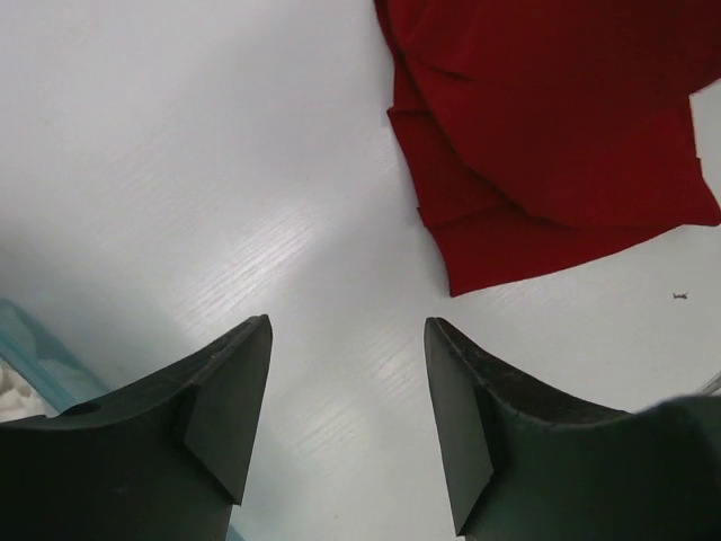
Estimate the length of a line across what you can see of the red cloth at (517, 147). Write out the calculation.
Real span ≈ 20.9 cm
Endpoints: (401, 147), (694, 147)
Apparent span = 694 - 401 = 293 px
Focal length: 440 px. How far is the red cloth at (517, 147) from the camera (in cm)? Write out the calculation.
Distance from the camera = focal length · real span / apparent span = 440 · 20.9 / 293 = 31.4 cm
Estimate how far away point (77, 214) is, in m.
0.307
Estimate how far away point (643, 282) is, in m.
0.338
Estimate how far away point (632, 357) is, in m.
0.341
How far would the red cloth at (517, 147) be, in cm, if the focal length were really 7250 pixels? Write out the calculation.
Distance from the camera = focal length · real span / apparent span = 7250 · 20.9 / 293 = 517.2 cm
